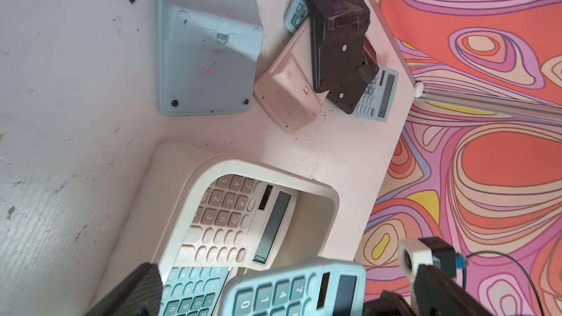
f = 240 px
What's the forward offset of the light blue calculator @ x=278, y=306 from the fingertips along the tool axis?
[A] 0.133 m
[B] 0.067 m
B
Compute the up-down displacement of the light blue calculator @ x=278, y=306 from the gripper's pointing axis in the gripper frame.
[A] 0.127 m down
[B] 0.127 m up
A
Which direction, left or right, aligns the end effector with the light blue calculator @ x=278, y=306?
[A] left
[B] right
A
